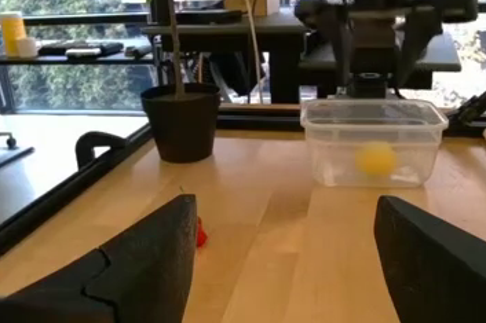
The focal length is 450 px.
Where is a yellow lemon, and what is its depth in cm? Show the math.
Location: (375, 158)
Edge pixels: (357, 159), (397, 159)
Size in pixels = 397 - 357 = 40 px
True size ≈ 4.7 cm
Depth = focal length · true size / size in pixels = 450 · 4.7 / 40 = 52.9 cm
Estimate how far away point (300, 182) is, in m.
0.575
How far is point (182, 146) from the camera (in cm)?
64.8
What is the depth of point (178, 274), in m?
0.089
